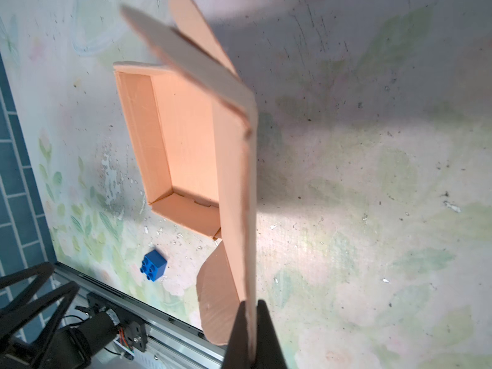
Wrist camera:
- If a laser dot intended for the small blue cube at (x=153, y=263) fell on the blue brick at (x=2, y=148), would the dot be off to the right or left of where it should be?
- Left
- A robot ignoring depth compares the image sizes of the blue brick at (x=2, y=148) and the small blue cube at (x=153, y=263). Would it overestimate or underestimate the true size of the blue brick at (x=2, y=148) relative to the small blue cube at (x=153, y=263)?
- Underestimate
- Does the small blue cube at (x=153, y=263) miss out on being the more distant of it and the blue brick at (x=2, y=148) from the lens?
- Yes
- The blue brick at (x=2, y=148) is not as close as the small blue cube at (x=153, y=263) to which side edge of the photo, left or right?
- Right
